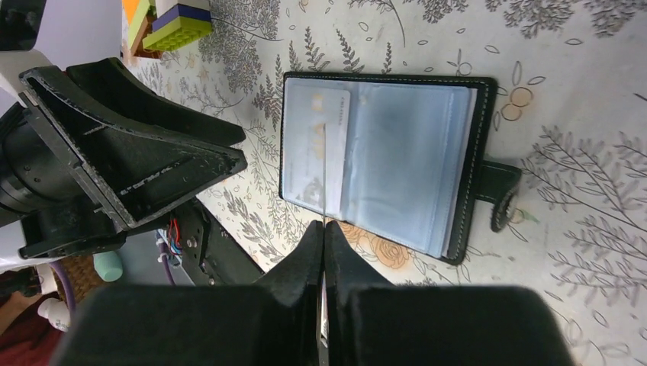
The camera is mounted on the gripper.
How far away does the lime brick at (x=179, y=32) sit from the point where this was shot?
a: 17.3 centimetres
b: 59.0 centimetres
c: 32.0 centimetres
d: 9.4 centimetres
c

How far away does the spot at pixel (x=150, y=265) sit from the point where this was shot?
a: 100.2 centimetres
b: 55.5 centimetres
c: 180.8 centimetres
b

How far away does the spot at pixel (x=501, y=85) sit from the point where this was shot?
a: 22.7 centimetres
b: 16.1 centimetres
b

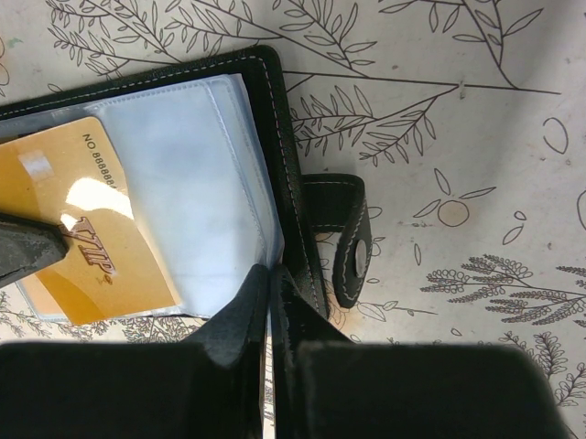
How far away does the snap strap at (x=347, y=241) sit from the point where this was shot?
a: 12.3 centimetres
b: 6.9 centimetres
a

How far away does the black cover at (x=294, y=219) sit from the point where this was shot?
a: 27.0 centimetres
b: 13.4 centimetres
b

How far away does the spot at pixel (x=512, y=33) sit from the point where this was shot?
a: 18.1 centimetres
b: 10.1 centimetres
b

